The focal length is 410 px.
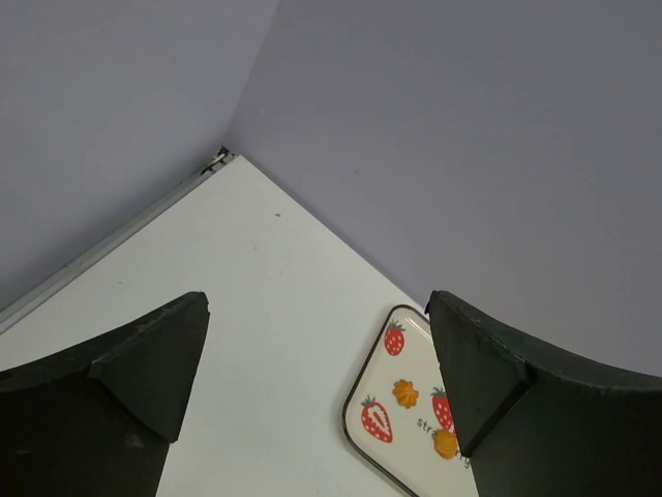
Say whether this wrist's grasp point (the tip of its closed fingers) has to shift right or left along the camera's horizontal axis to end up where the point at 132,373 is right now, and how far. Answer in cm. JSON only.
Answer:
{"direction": "left", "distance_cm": 4.2}

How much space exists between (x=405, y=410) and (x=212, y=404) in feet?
0.941

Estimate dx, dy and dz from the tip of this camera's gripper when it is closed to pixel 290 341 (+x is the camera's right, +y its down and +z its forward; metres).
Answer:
(-0.055, 0.105, 0.418)

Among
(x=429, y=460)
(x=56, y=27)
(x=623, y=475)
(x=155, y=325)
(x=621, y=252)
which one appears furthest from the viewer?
(x=429, y=460)

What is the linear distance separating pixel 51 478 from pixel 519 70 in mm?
521

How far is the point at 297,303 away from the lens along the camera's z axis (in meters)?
0.603

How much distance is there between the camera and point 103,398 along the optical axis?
0.273 ft

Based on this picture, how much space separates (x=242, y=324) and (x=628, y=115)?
0.516 metres

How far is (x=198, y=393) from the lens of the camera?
47.3 centimetres

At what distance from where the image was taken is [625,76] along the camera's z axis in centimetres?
41.3

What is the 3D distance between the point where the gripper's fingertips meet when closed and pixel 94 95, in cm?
32.2

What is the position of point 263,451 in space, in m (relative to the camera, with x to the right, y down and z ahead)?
(-0.084, 0.234, 0.477)

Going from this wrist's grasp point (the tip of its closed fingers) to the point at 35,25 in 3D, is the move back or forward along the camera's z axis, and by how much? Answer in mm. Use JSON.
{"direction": "forward", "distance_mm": 108}

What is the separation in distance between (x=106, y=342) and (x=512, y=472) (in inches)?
3.78

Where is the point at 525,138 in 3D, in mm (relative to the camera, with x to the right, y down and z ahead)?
(235, -142, 491)

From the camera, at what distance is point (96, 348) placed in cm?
9.2

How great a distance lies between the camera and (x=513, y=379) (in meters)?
0.082

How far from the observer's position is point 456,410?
121 mm

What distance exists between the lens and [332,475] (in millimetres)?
503

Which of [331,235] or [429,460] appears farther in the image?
[331,235]

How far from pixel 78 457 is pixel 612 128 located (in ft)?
1.787

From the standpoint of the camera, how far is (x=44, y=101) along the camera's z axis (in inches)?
12.05

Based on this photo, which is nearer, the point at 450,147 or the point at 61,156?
the point at 61,156

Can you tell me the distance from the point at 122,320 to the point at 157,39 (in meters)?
0.306

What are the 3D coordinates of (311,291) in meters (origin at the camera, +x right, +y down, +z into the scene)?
(-0.034, 0.057, 0.628)

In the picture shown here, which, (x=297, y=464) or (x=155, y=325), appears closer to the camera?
(x=155, y=325)

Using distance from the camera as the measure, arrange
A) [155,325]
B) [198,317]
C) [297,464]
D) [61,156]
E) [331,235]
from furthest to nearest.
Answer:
[331,235], [297,464], [61,156], [198,317], [155,325]
